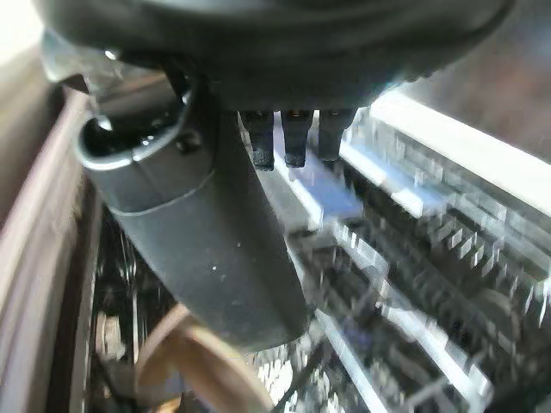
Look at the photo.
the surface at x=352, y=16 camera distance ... 4.3 centimetres
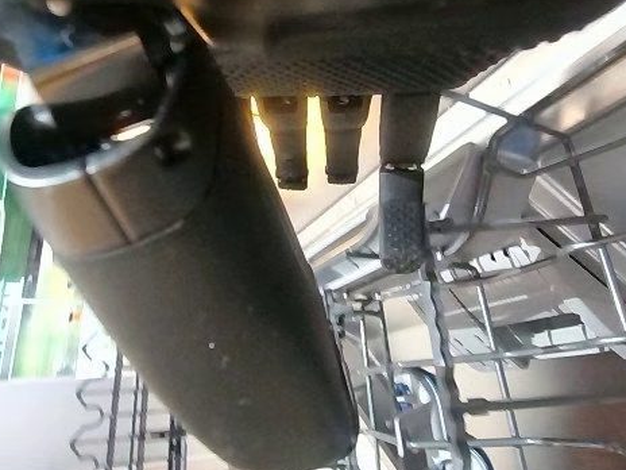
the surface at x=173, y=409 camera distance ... 8.1 centimetres
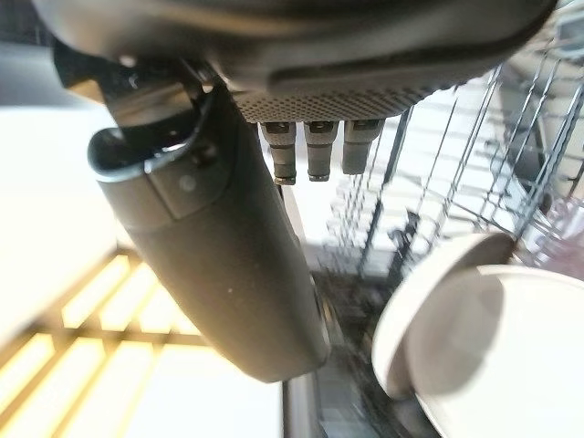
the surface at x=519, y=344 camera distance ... 27.7 centimetres
